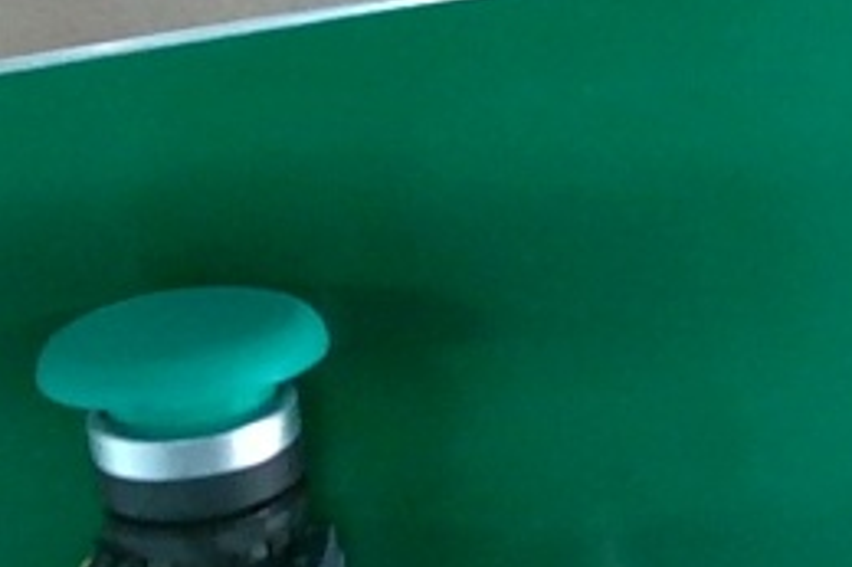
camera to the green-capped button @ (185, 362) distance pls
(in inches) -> 7 inches, roughly.
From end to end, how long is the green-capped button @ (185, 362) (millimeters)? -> Estimated 41 millimeters.
